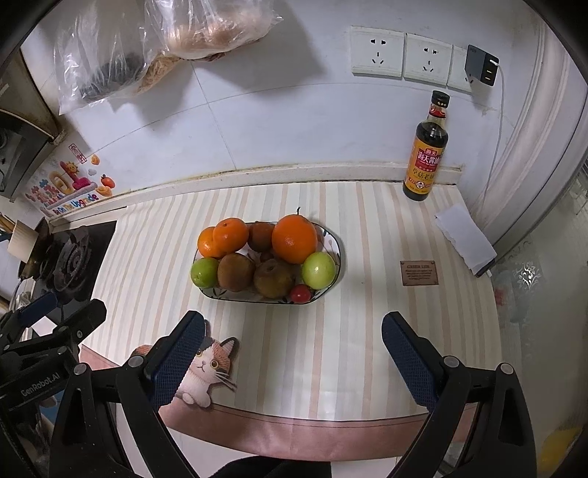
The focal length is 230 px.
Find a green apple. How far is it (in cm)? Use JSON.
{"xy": [318, 270], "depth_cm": 32.8}
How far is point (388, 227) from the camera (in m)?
0.42
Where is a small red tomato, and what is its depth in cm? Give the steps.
Position in the image: (300, 293)
Edges: (292, 302), (308, 287)
Size in pixels = √((308 − 292)² + (302 − 287)²) = 22 px
Physical size ≈ 3.4 cm
Distance = focal length × physical size / size in pixels = 230 × 3.4 / 22 = 35.5 cm
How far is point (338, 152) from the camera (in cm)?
43.8
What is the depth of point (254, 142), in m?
0.43
